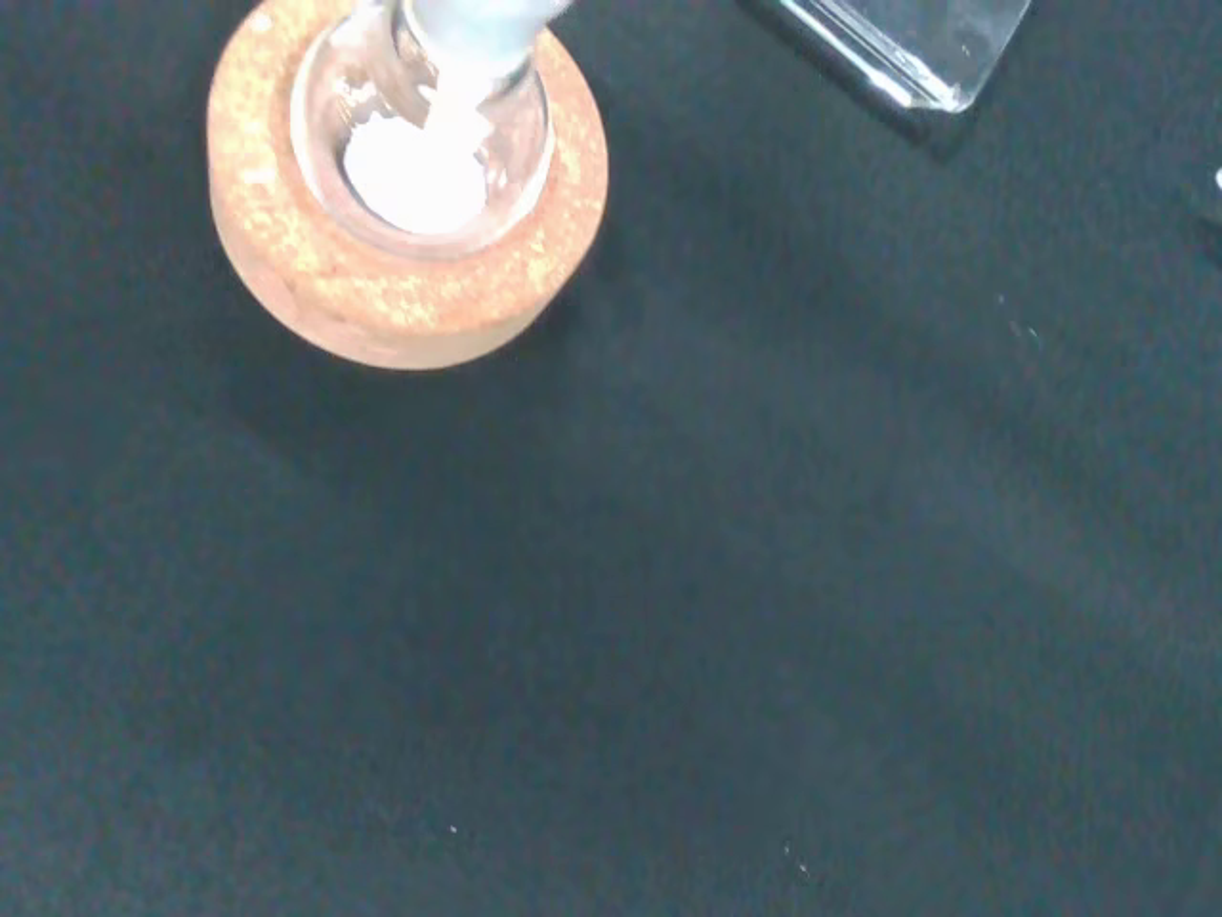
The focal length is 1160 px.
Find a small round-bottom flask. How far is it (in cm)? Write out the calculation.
Position in the image: (409, 148)
Endpoints: (210, 184), (606, 184)
Size in the image = 606 - 210 = 396 px
Physical size ≈ 7.8 cm
Distance from the camera = focal length * physical size / size in the image = 1160 * 7.8 / 396 = 22.8 cm
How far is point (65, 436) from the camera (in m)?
0.23
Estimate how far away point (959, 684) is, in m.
0.28
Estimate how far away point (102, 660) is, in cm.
22.2
